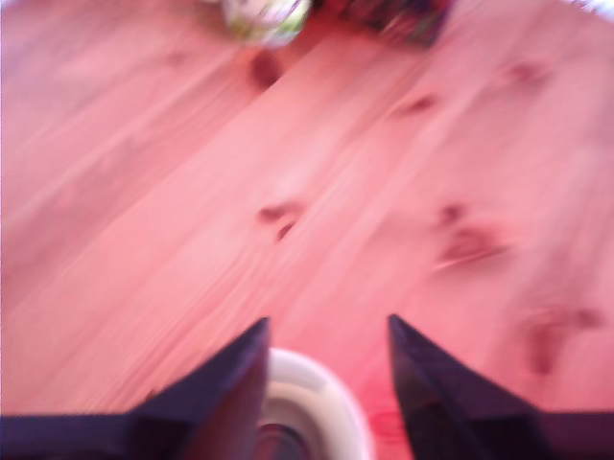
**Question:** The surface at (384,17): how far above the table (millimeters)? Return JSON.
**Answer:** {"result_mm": 18}

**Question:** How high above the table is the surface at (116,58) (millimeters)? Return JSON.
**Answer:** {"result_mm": 0}

